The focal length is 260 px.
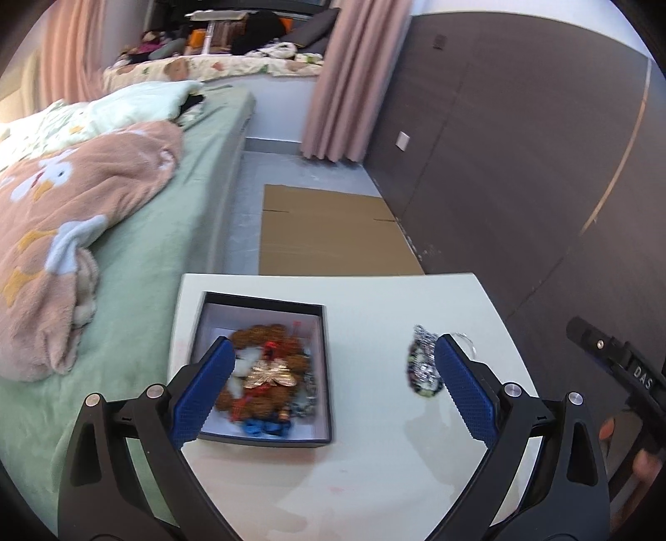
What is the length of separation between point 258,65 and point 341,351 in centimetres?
163.2

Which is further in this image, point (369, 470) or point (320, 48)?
point (320, 48)

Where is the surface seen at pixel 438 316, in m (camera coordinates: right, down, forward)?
(0.143, 0.067, 0.320)

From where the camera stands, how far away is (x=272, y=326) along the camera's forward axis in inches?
8.99

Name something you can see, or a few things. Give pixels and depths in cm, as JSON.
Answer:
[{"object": "black box", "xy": [267, 306], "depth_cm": 21.4}, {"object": "white table", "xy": [366, 479], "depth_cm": 16.7}, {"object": "gold butterfly brooch", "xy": [271, 375], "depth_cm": 19.3}, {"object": "dark panelled wall", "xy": [520, 167], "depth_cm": 59.1}, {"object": "bed", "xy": [137, 233], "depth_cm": 29.5}]

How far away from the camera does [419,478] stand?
6.71 inches

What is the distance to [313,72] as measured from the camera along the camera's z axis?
4.044ft

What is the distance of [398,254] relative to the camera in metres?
1.135

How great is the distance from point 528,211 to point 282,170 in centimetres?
130.8

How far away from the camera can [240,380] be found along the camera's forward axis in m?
0.196

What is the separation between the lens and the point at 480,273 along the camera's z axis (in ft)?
2.553

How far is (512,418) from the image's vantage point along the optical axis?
0.162 feet

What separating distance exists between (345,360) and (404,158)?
1258 millimetres

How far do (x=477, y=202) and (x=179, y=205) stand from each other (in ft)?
2.927

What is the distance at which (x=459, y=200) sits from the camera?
87.8cm

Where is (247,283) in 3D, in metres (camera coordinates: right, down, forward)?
(-0.099, 0.019, 0.287)

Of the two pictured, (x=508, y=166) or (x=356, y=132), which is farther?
(x=356, y=132)

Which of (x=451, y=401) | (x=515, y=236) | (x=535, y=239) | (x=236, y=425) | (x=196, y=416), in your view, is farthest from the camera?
(x=515, y=236)
